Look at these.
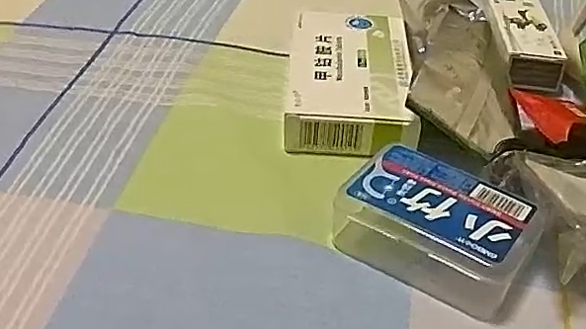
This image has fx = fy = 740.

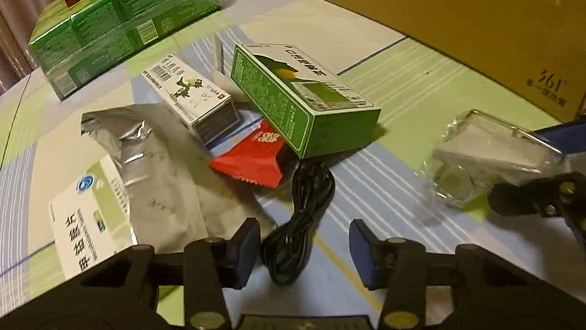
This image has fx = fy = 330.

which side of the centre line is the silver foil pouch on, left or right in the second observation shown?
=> left
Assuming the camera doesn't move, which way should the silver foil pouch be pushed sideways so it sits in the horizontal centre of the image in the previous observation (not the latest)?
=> left
